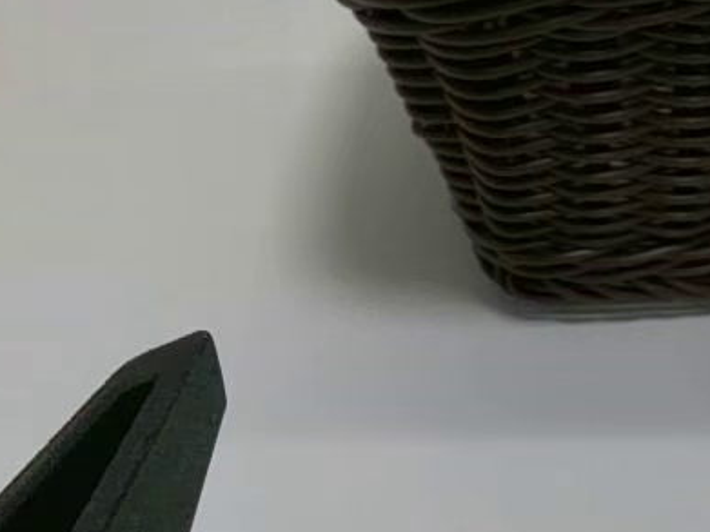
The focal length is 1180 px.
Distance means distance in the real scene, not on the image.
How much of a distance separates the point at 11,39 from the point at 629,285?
32.2 centimetres

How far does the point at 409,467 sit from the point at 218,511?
0.143 ft

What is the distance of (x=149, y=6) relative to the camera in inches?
21.34

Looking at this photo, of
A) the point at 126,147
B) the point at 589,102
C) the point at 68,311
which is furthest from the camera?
the point at 126,147

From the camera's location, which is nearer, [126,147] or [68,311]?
[68,311]

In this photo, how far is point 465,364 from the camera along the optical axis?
0.30 meters

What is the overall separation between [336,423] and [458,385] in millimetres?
32

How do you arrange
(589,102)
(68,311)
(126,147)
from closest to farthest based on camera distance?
(589,102) < (68,311) < (126,147)

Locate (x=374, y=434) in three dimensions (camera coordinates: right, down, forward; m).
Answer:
(0.005, 0.041, 0.281)

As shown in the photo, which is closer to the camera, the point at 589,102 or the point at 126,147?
the point at 589,102

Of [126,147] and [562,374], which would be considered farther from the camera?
[126,147]

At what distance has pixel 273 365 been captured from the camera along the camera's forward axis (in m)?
0.31

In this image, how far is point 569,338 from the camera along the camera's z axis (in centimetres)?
30.3

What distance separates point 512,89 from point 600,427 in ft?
0.26

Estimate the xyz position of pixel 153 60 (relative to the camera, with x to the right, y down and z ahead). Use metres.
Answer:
(-0.075, -0.078, 0.491)

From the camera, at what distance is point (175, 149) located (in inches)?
16.69

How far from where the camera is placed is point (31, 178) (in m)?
0.42

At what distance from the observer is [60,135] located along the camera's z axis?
0.44 meters

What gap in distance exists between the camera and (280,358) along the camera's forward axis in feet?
1.02

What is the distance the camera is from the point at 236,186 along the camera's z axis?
1.300 feet

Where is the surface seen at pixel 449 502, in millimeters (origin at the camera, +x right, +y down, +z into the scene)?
(21, 52, 258)

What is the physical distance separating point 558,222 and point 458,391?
1.91 inches
